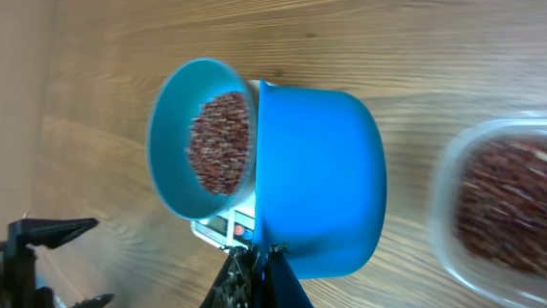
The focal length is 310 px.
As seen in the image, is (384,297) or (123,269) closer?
(384,297)

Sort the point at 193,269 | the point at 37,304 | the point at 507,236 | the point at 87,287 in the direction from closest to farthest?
the point at 507,236 → the point at 37,304 → the point at 193,269 → the point at 87,287

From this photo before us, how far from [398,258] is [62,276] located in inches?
31.42

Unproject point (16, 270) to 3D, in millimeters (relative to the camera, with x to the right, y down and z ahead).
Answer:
(-276, 125, 326)

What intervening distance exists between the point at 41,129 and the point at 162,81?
589 millimetres

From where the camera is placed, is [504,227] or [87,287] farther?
[87,287]

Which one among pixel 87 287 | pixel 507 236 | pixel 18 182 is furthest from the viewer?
pixel 18 182

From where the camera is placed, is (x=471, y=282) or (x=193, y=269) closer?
(x=471, y=282)

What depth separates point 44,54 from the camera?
0.84 m

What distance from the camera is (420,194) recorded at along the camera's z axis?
28.6 centimetres

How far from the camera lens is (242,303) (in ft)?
0.20

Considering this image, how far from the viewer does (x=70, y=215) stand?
727mm

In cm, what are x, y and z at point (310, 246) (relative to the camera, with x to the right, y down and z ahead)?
(1.2, 3.1, 10.5)

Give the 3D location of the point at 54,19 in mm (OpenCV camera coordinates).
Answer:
(-609, -373, 836)

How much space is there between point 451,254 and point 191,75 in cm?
30.7

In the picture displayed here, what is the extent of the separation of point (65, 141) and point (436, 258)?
32.85 inches

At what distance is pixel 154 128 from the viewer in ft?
1.21

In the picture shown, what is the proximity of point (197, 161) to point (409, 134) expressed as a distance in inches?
9.36

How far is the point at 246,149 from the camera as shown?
33.8cm

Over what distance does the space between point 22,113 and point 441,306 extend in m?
1.04

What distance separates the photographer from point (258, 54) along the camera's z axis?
0.41 metres

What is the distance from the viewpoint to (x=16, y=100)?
0.82 m

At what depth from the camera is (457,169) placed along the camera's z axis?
0.23 m
